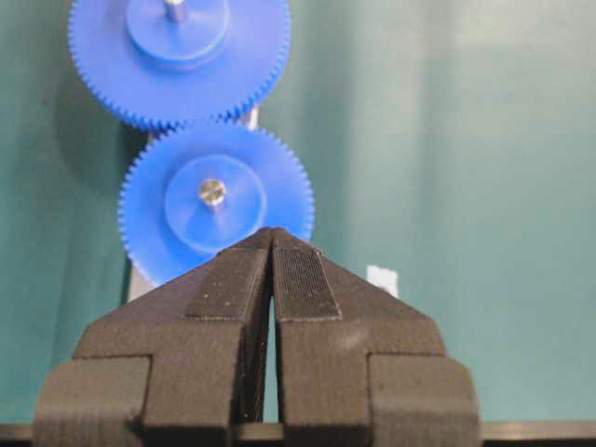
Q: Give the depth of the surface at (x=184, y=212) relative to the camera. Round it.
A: It's 27 cm away.
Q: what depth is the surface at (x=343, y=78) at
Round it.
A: Around 38 cm.
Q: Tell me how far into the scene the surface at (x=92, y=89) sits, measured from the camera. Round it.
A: The depth is 31 cm.
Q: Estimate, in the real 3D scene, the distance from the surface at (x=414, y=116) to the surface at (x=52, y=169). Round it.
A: It comes to 22 cm.
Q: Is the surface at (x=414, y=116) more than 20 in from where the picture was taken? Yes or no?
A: No
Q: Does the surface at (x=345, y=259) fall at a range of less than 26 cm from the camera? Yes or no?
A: No
